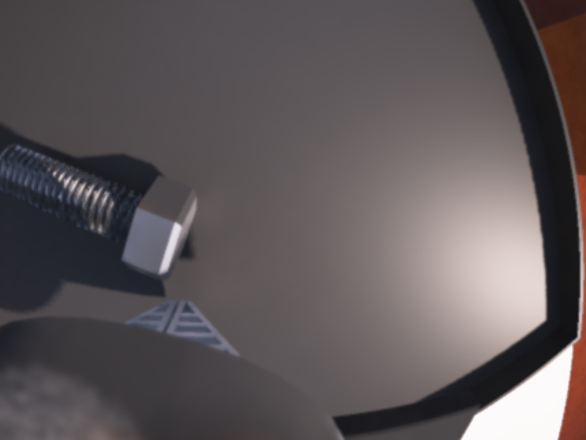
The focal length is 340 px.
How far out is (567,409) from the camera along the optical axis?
1438 millimetres

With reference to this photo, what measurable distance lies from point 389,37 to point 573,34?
46.46 inches

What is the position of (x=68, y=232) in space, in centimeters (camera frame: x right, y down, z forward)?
(-7.5, 0.5, 9.8)

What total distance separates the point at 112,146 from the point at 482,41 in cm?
13.5

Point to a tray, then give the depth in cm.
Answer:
[242,86], 9.7 cm

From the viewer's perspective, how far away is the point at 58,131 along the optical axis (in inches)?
3.59

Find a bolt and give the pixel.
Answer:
[104,207]

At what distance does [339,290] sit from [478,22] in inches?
4.33

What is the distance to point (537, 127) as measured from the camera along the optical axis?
0.112 metres

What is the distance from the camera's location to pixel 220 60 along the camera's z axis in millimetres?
94

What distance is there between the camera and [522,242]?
0.395 feet

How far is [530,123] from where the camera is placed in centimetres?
11.1

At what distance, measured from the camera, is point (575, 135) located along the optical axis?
924 millimetres

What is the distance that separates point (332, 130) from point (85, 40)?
0.086 meters

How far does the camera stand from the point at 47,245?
0.322 feet

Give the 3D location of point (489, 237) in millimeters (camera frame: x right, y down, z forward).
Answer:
(75, 7, 117)
